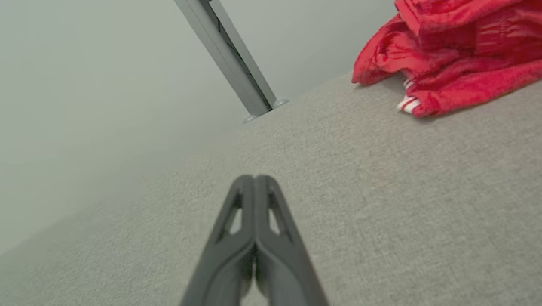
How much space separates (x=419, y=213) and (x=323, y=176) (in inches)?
3.34

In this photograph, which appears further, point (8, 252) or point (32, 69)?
point (32, 69)

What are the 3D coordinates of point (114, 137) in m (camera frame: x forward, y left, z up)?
(0.789, 0.339, 0.035)

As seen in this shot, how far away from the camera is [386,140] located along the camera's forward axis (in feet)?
0.92

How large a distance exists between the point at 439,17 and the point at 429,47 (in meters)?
0.02

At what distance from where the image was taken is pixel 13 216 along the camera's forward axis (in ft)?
2.98

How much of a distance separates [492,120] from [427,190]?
2.70 inches

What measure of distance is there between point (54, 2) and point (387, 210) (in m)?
0.68

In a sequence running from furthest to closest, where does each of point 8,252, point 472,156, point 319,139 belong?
point 8,252, point 319,139, point 472,156

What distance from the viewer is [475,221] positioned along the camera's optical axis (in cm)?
19.7

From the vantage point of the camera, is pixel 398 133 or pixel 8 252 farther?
pixel 8 252

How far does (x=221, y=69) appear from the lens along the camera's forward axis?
720 mm

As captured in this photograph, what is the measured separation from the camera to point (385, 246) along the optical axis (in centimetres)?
21.0

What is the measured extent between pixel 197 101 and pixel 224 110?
0.189 ft

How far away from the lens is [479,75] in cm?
26.9

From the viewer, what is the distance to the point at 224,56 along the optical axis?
708mm

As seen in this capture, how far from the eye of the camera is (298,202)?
0.898 ft

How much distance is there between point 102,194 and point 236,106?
1.344 feet

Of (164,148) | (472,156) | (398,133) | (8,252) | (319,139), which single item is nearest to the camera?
(472,156)

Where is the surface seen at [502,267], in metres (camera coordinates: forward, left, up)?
(0.172, -0.108, -0.054)

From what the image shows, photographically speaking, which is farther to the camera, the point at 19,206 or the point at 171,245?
the point at 19,206

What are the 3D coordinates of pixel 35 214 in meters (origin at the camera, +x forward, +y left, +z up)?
(0.906, 0.597, -0.156)

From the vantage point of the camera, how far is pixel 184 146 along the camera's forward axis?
2.640ft
